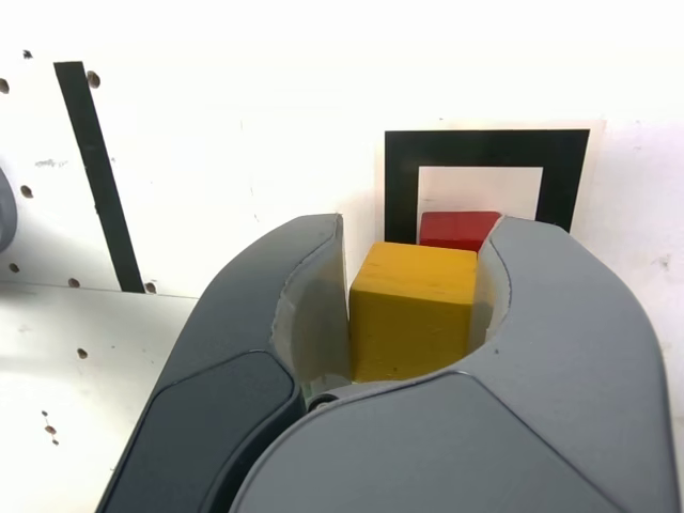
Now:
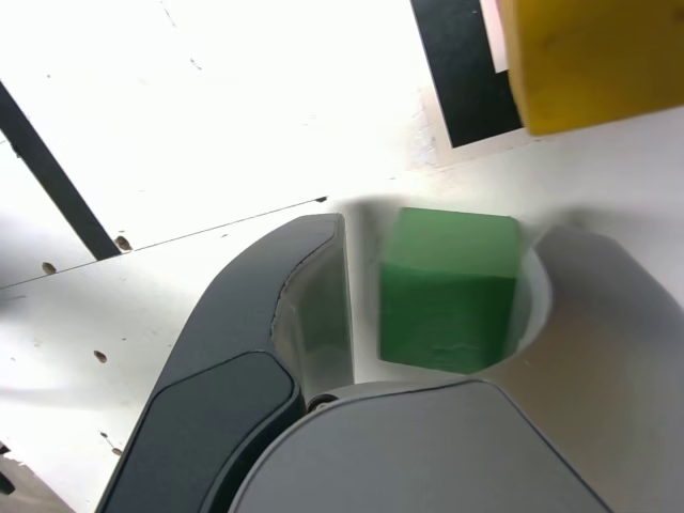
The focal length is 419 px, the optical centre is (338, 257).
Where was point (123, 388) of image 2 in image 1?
[90, 381]
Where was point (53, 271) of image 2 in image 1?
[76, 286]
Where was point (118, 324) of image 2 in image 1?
[114, 336]
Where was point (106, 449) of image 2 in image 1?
[41, 426]
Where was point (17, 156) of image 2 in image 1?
[94, 210]
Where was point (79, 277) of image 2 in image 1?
[98, 296]
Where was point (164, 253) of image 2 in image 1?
[180, 303]
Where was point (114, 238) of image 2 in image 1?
[145, 282]
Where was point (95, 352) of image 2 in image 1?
[79, 349]
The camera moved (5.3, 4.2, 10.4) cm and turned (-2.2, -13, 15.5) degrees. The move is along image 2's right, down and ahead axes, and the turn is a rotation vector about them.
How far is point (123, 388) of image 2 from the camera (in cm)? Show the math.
In image 1: (90, 381)
Lens distortion: small
With the camera's turn undone = (90, 381) rotated by (2.2, 13, -15.5) degrees = (240, 397)
Parallax in x = 240 - 123 = 117 px
Pixels from centre = 240 - 338 = -98 px
Depth = (focal length · move right - pixels from centre · move ahead) / parallax = (419 · 5.3 - (-98) · 10.4) / 117 = (2220.7 - (-1019.2)) / 117 = 3239.9 / 117 = 27.7 cm
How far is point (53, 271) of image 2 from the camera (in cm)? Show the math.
In image 1: (76, 286)
Lens distortion: small
With the camera's turn undone = (76, 286) rotated by (2.2, 13, -15.5) degrees = (206, 318)
Parallax in x = 206 - 53 = 153 px
Pixels from centre = 206 - 338 = -132 px
Depth = (focal length · move right - pixels from centre · move ahead) / parallax = (419 · 5.3 - (-132) · 10.4) / 153 = (2220.7 - (-1372.8)) / 153 = 3593.5 / 153 = 23.5 cm
